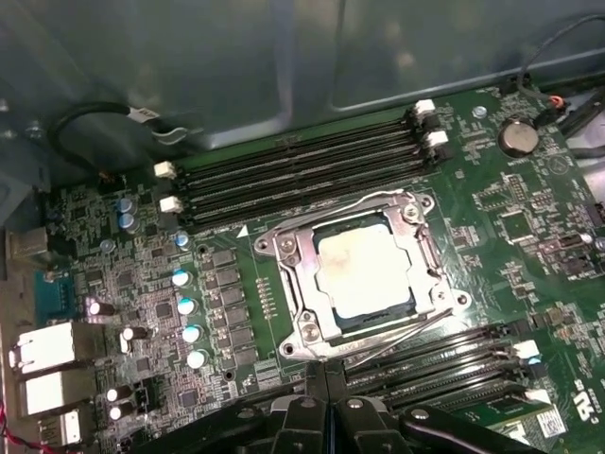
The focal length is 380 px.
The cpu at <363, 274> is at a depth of 0.195 m.
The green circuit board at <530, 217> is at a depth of 0.213 m.
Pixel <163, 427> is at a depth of 0.184 m.
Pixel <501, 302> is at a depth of 0.200 m.
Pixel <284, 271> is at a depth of 0.201 m.
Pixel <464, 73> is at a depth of 0.219 m.
